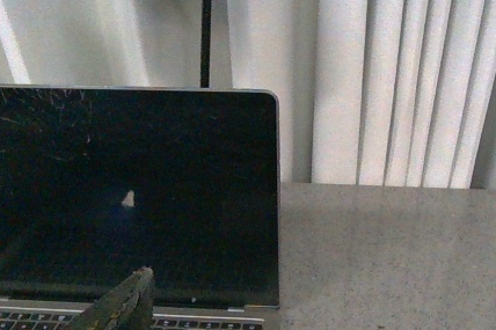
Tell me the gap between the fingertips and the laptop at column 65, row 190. 332 mm
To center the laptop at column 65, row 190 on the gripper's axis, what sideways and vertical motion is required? left by 197 mm; down by 123 mm
